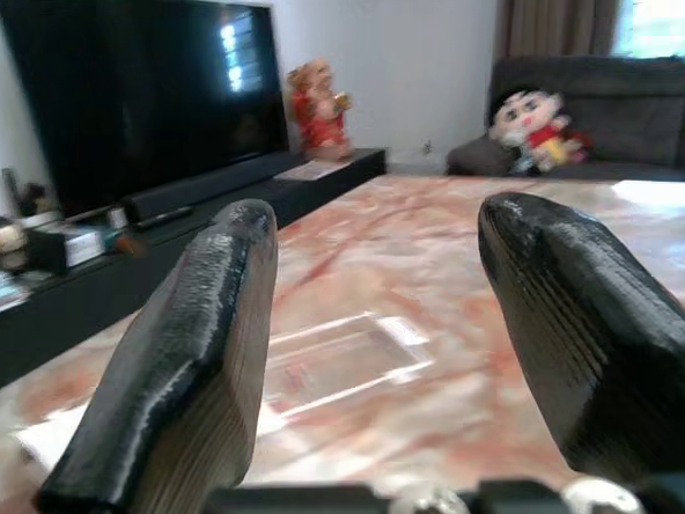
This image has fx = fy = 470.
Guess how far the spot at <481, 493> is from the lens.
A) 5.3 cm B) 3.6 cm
A
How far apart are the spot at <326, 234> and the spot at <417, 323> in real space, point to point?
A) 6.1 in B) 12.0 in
B
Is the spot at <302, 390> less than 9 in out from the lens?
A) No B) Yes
A
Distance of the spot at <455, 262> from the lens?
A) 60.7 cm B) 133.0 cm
A
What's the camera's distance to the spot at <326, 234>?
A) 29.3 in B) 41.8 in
A
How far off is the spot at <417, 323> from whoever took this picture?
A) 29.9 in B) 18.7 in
B
